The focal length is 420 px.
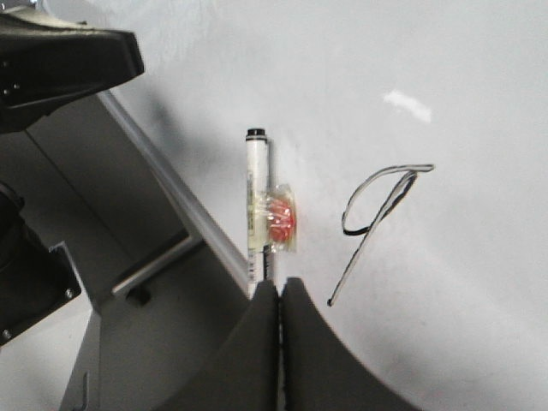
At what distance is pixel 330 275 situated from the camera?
0.903 feet

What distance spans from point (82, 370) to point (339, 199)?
1.218ft

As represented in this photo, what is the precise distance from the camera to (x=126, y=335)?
136.7 cm

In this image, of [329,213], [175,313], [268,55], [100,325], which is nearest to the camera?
[329,213]

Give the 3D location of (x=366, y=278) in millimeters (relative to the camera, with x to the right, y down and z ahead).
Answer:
(54, 50, 255)

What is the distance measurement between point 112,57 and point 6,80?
0.054 metres

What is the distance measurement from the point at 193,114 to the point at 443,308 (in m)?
0.271

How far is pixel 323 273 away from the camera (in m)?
0.279

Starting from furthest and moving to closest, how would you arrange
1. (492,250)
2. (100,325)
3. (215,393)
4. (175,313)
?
(175,313), (100,325), (492,250), (215,393)

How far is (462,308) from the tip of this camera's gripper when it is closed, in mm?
137

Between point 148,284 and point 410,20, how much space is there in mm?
1371

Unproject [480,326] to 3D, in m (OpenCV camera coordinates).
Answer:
(0.100, 0.064, 0.208)

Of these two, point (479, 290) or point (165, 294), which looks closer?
point (479, 290)

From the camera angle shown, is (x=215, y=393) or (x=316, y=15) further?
(x=316, y=15)

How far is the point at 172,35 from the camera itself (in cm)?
41.0

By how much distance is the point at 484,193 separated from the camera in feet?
0.674

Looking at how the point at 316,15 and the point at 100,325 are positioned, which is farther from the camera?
the point at 100,325

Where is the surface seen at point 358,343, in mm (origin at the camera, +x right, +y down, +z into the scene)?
(50, 91, 260)

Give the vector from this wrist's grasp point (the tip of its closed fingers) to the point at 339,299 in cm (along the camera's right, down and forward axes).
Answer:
(3.9, 3.4, 15.3)

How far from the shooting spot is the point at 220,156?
36.0 cm

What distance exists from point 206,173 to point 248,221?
10.0 cm

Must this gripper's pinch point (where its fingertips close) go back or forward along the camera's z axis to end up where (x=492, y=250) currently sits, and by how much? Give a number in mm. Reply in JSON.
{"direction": "forward", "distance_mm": 86}

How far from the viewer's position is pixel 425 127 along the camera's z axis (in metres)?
0.225

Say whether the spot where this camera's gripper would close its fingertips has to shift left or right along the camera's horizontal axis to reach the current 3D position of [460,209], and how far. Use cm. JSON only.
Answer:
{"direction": "right", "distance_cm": 9.2}

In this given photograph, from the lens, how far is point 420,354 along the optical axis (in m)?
0.231

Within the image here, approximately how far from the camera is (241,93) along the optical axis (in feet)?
1.105

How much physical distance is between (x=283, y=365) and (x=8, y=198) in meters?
0.383
